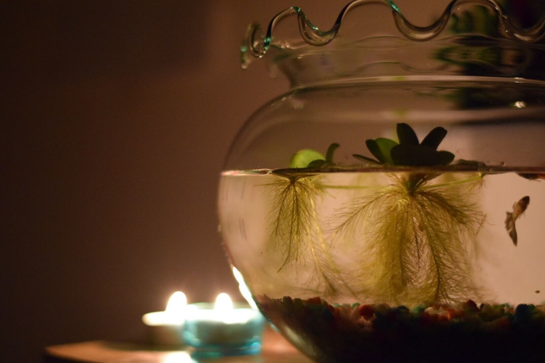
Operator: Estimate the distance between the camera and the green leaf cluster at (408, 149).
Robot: 43.7cm
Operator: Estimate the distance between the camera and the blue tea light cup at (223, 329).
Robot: 60.8cm
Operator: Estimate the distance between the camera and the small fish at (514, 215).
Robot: 42.6cm
